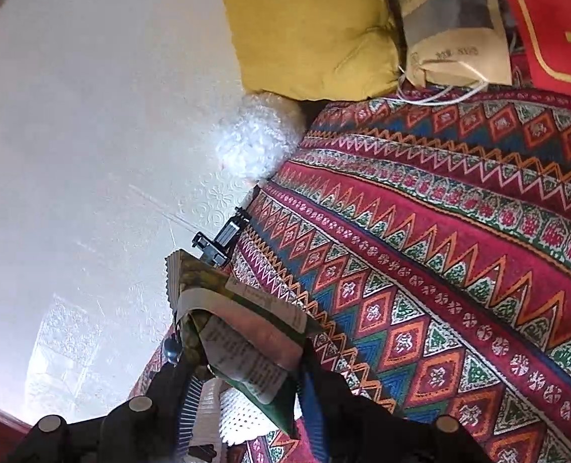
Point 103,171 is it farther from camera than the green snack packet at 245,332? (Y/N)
Y
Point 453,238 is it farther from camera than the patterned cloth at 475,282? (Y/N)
Y
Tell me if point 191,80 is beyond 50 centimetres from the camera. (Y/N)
Y
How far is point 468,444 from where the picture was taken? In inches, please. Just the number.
2.1
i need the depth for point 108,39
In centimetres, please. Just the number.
50.5
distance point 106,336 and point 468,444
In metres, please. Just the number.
0.873
